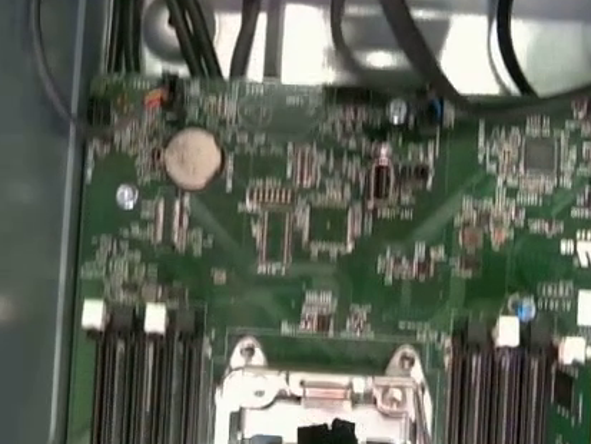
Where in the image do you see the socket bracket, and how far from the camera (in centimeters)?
(248, 390), 19.6 centimeters

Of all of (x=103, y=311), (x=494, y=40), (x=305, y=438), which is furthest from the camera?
(x=494, y=40)

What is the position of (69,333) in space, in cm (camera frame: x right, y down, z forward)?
(-8.0, 3.9, 20.0)

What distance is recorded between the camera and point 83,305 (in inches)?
7.92

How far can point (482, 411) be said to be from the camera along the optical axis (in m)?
0.196

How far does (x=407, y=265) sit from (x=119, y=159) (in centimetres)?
10.9

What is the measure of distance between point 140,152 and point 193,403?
90 millimetres

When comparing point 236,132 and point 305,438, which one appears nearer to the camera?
point 305,438

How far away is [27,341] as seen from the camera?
6.87 inches

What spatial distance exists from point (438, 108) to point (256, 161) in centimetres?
6.5

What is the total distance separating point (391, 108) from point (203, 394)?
12.1 cm

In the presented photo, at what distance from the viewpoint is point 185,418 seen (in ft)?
0.651

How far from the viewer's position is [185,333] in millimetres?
186

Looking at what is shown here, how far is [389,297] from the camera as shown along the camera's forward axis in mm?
201

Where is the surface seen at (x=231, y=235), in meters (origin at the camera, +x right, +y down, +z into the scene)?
(-0.023, 0.005, 0.202)

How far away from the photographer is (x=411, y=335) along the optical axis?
0.658ft

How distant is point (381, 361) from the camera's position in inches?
7.88
